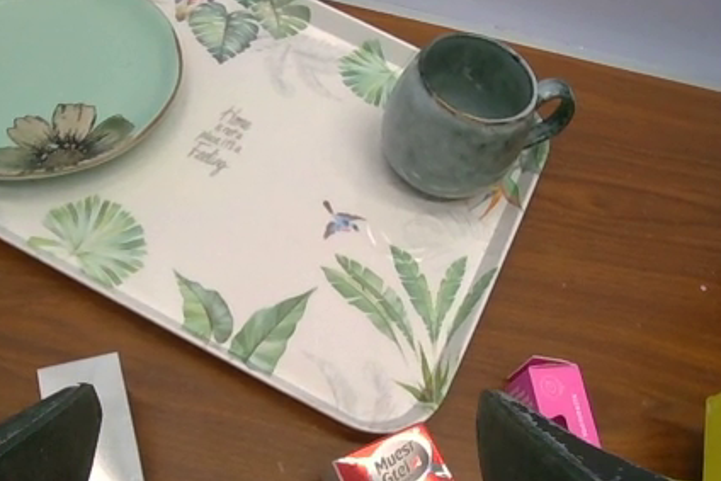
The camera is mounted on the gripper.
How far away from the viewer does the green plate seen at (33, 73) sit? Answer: about 462 mm
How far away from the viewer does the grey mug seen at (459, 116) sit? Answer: about 398 mm
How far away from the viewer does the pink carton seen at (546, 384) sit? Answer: about 386 mm
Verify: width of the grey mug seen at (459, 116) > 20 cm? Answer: no
